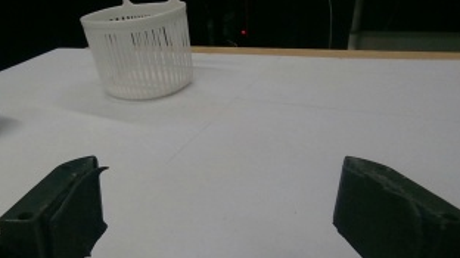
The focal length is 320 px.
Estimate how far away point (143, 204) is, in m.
0.23
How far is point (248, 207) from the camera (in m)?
0.21
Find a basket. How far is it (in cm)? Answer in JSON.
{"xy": [137, 33], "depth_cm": 33.9}
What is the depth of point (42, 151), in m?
0.32
